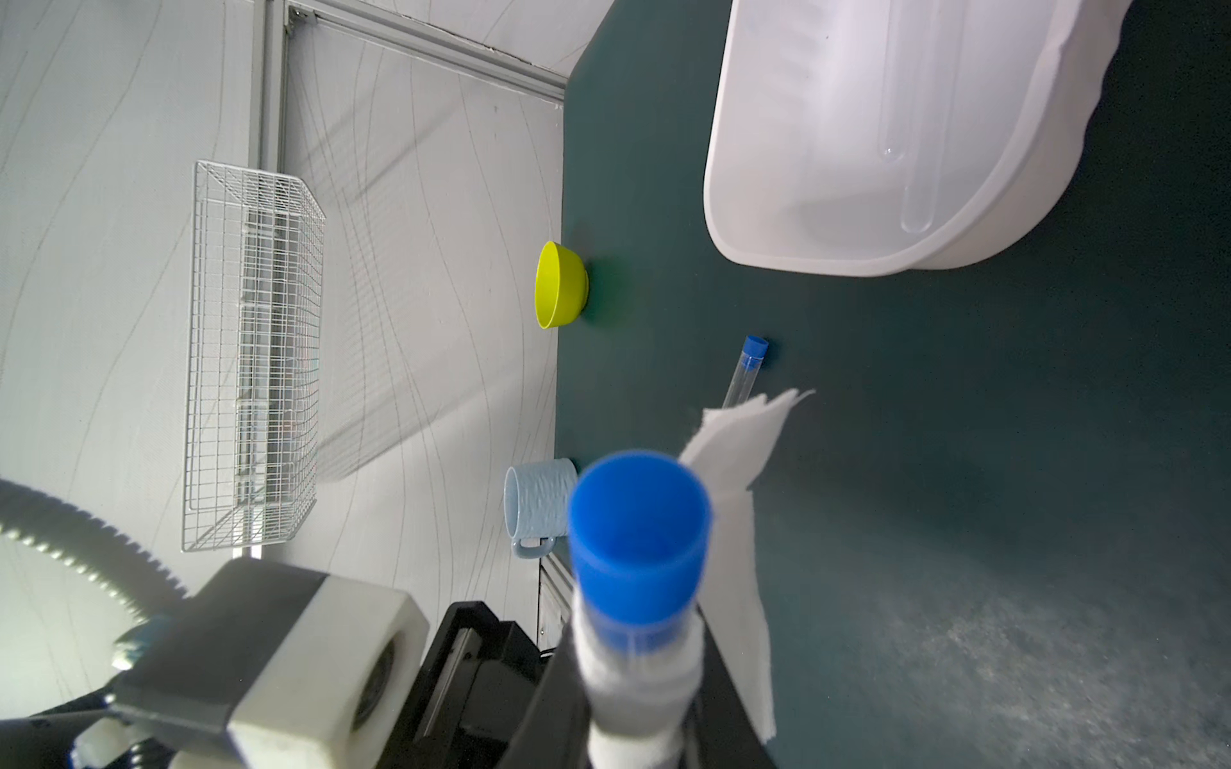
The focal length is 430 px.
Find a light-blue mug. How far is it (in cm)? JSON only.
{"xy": [536, 507], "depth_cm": 55.2}
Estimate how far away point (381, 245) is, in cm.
62.0
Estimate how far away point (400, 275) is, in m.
0.630
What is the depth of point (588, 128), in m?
0.618
